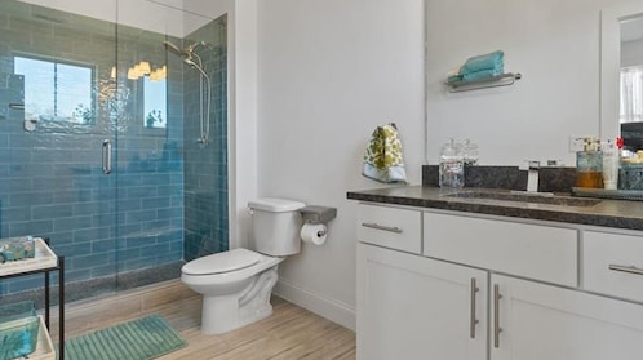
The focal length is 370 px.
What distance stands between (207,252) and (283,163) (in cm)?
109

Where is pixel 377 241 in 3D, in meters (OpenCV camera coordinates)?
(0.22, 0.24, 1.44)

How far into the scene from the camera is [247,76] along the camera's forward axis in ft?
9.25

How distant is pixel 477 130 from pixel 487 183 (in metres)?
0.25

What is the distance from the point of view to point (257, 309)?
2.40m

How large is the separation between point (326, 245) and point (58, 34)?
2513mm

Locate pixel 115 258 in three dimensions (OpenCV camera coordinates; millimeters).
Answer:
(-1584, 603, 3118)

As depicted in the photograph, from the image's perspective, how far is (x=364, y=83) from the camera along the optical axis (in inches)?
82.2

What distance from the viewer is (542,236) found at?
99 cm

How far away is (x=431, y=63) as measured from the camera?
5.91 feet

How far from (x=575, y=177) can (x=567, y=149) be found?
0.39 feet

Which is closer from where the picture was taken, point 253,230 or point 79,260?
point 253,230

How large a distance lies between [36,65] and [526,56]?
3172 millimetres

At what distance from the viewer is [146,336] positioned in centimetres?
225

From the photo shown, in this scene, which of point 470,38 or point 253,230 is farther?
point 253,230

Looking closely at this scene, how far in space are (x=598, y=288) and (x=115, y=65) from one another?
3.35 m

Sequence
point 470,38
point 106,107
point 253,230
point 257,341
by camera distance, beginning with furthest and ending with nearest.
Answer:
point 106,107 → point 253,230 → point 257,341 → point 470,38

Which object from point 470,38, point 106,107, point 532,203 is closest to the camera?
point 532,203

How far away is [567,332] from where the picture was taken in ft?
3.16

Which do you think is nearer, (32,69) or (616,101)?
(616,101)

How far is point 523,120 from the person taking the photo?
1.53 meters

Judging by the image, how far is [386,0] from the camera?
1.95 metres

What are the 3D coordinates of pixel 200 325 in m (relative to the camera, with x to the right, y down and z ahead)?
(-0.70, 0.86, 2.35)
